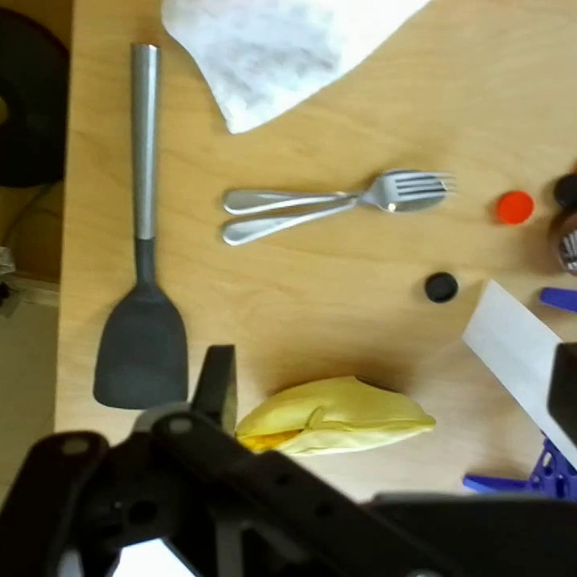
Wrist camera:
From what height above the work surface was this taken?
49.9cm
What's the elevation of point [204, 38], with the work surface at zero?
2.5cm
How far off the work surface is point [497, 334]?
4.0cm
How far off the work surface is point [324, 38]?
5.7cm
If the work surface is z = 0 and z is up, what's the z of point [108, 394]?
4.6cm
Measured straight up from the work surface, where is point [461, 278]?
0.0cm
